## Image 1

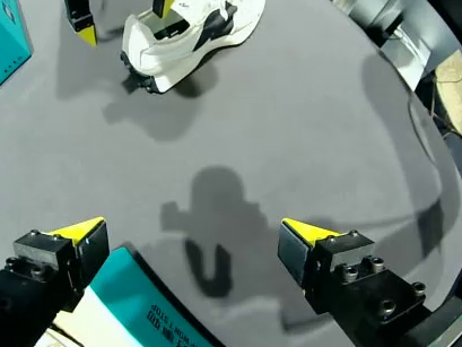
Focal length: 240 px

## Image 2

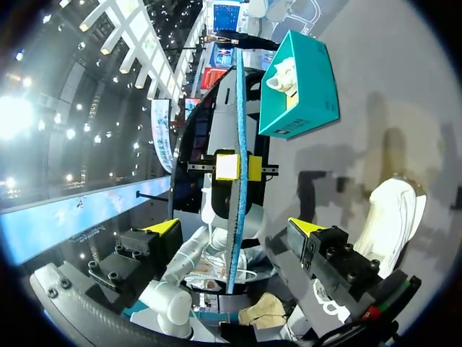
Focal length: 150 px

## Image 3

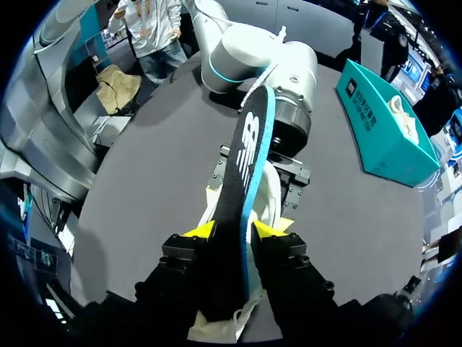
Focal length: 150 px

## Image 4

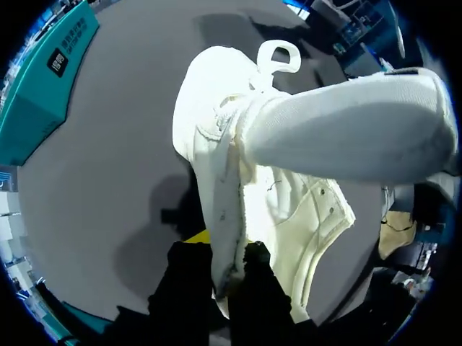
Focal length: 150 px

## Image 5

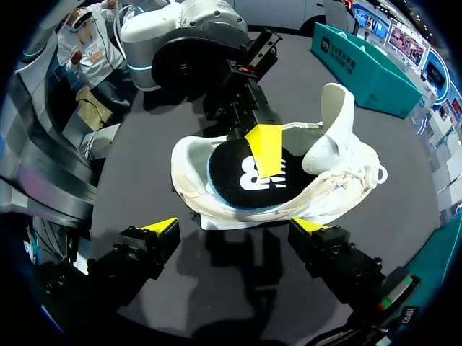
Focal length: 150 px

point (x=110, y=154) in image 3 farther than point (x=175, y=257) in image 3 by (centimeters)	22
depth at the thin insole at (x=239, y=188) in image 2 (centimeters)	13
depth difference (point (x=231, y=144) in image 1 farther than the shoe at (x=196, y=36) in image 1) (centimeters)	6
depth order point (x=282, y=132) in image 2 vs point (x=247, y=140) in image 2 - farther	point (x=247, y=140) in image 2
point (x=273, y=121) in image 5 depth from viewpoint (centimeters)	11
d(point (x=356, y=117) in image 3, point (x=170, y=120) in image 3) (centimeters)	49
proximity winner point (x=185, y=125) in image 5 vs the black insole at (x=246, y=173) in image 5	black insole at (x=246, y=173) in image 5
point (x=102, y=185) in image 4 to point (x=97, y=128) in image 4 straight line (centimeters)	8
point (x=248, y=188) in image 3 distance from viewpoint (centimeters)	9
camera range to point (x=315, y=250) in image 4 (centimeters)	16
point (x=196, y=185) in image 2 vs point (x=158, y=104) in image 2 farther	point (x=158, y=104) in image 2
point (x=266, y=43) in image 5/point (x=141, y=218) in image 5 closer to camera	point (x=266, y=43) in image 5
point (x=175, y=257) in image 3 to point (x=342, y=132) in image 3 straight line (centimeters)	42
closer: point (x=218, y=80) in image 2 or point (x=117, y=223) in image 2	point (x=218, y=80) in image 2
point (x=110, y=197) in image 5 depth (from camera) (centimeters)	22
